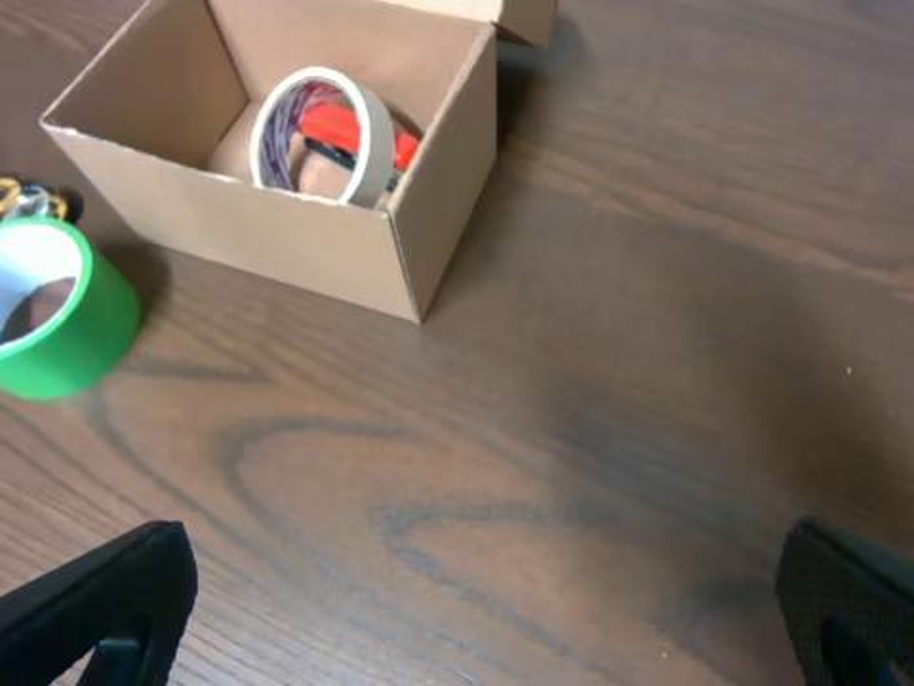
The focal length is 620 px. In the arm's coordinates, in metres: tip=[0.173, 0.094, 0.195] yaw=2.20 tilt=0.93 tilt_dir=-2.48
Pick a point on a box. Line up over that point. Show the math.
Box: at (151, 117)
Going straight down, the gripper lands at: (504, 641)
Gap right in the image ~ -0.204 m
Gap up in the image ~ 0.272 m
Image right, in the arm's axes = (cos(yaw), sin(yaw)) = (cos(2.20), sin(2.20)) = (-0.589, 0.808)
Image up, in the arm's axes = (-sin(yaw), cos(yaw)) = (-0.808, -0.589)
Move = gap right * image right + gap up * image up = -0.204 * (-0.589, 0.808) + 0.272 * (-0.808, -0.589) = (-0.100, -0.325) m
Goal = tip + move = (0.173, 0.094) + (-0.100, -0.325) = (0.073, -0.231) m
Distance to move = sqrt((-0.100)**2 + (-0.325)**2) = 0.340 m
Lined up already (within 0.02 m)? 0.340 >= 0.02, so no
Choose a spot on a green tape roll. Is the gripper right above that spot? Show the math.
Green tape roll: at (23, 254)
Going straight down, the gripper lands at: (504, 641)
Gap right in the image ~ -0.273 m
Gap up in the image ~ 0.195 m
Image right, in the arm's axes = (cos(yaw), sin(yaw)) = (cos(2.20), sin(2.20)) = (-0.589, 0.808)
Image up, in the arm's axes = (-sin(yaw), cos(yaw)) = (-0.808, -0.589)
Move = gap right * image right + gap up * image up = -0.273 * (-0.589, 0.808) + 0.195 * (-0.808, -0.589) = (0.003, -0.335) m
Goal = tip + move = (0.173, 0.094) + (0.003, -0.335) = (0.176, -0.241) m
Distance to move = sqrt(0.003**2 + (-0.335)**2) = 0.335 m
Lined up (within 0.02 m)? 0.335 >= 0.02, so no
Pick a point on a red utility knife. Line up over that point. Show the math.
Red utility knife: at (328, 122)
Going straight down, the gripper lands at: (504, 641)
Gap right in the image ~ -0.106 m
Gap up in the image ~ 0.286 m
Image right, in the arm's axes = (cos(yaw), sin(yaw)) = (cos(2.20), sin(2.20)) = (-0.589, 0.808)
Image up, in the arm's axes = (-sin(yaw), cos(yaw)) = (-0.808, -0.589)
Move = gap right * image right + gap up * image up = -0.106 * (-0.589, 0.808) + 0.286 * (-0.808, -0.589) = (-0.169, -0.254) m
Goal = tip + move = (0.173, 0.094) + (-0.169, -0.254) = (0.004, -0.160) m
Distance to move = sqrt((-0.169)**2 + (-0.254)**2) = 0.305 m
Lined up already (within 0.02 m)? 0.305 >= 0.02, so no
